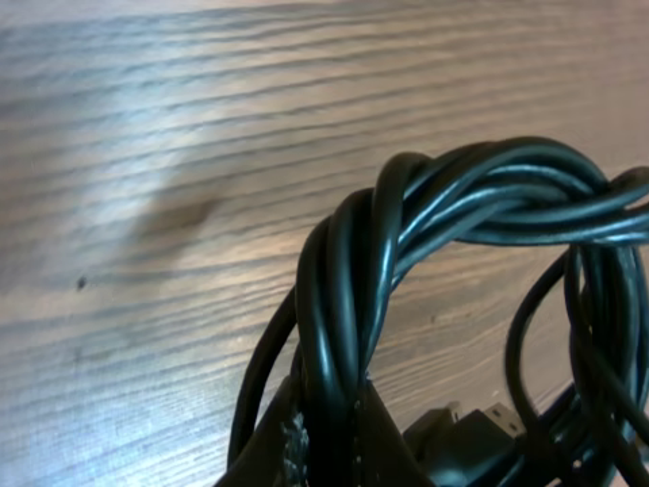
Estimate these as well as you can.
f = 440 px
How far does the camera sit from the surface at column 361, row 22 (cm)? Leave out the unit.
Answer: 20
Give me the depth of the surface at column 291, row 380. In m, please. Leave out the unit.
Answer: 0.09
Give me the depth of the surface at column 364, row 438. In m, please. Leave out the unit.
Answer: 0.07
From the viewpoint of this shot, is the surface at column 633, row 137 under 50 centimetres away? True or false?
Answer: True.
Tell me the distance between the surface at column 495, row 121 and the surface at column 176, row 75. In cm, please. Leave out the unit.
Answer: 18
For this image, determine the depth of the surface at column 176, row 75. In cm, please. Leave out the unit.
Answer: 16
